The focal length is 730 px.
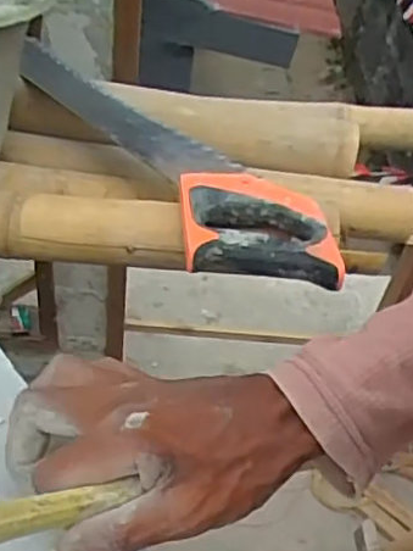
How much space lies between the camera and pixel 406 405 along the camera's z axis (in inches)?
13.05

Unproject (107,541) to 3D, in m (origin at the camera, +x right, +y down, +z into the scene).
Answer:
(-0.042, 0.115, 0.301)

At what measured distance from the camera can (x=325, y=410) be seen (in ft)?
1.052

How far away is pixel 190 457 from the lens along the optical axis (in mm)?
308

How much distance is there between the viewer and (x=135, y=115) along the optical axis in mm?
755

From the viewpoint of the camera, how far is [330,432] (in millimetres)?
321

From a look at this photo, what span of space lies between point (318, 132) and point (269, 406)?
587 millimetres

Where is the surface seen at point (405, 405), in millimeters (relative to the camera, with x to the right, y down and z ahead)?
(90, 59, 331)

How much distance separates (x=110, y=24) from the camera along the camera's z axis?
152.3cm

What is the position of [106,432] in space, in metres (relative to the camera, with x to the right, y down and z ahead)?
(-0.044, 0.069, 0.313)

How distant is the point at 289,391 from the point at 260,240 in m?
0.243

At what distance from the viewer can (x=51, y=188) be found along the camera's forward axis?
712mm

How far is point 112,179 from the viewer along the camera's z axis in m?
0.754

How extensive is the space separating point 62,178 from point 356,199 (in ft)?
1.026

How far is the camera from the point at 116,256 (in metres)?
0.641
